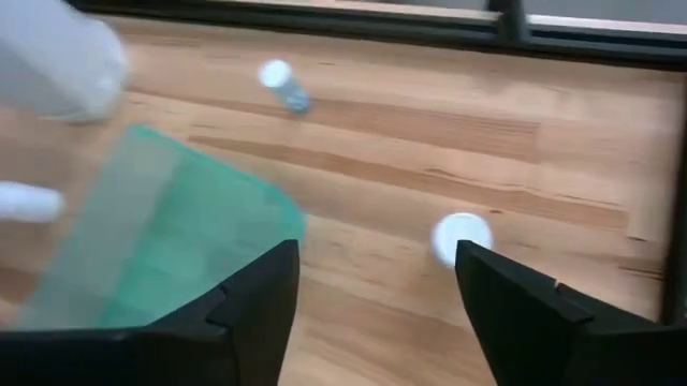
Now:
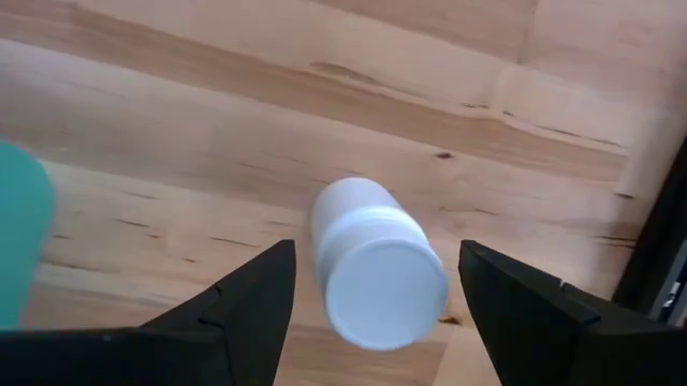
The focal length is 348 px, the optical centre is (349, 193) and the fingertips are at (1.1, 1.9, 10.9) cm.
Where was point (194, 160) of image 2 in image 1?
[369, 214]
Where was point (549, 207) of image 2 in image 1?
[574, 244]
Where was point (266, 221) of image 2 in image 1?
[399, 246]
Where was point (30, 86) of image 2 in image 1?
[308, 183]
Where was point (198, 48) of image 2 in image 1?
[375, 166]
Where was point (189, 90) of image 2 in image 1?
[370, 183]
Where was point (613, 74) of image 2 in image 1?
[599, 165]
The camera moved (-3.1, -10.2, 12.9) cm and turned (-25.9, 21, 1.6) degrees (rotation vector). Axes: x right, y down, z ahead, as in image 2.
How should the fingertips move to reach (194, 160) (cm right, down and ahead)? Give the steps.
In image 1: (369, 214)
Lens distortion: small
With the camera's turn undone = (369, 214) rotated by (25.9, -21, -1.6) degrees = (230, 45)
Shift in y = 45 - 160 = -115 px
Pixels from centre = 45 - 193 = -148 px
Depth = (focal length * move down - pixels from centre * move ahead) / shift = (348 * (-10.2) - (-148) * 12.9) / (-115) = (-3549.6 - (-1909.2)) / (-115) = -1640.4 / (-115) = 14.3 cm
Right of the camera = (x - centre x) * depth / focal length = (194 - 349) * 14.3 / 348 = -6.4 cm
Down from the camera = (y - centre y) * depth / focal length = (160 - 193) * 14.3 / 348 = -1.4 cm
From the fingertips = (right, down, depth) - fingertips = (-6.4, -1.4, 14.3) - (1.1, 1.9, 10.9) = (-7.5, -3.3, 3.4) cm
Between the fingers? no
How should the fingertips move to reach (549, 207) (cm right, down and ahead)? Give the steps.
In image 1: (574, 244)
Lens distortion: small
With the camera's turn undone = (574, 244) rotated by (25.9, -21, -1.6) degrees = (425, 81)
Shift in y = 81 - 207 = -126 px
Pixels from centre = 81 - 193 = -112 px
Depth = (focal length * move down - pixels from centre * move ahead) / shift = (348 * (-10.2) - (-112) * 12.9) / (-126) = (-3549.6 - (-1444.8)) / (-126) = -2104.8 / (-126) = 16.7 cm
Right of the camera = (x - centre x) * depth / focal length = (549 - 349) * 16.7 / 348 = 9.6 cm
Down from the camera = (y - centre y) * depth / focal length = (207 - 193) * 16.7 / 348 = 0.7 cm
From the fingertips = (right, down, depth) - fingertips = (9.6, 0.7, 16.7) - (1.1, 1.9, 10.9) = (8.5, -1.2, 5.8) cm
Between the fingers? no
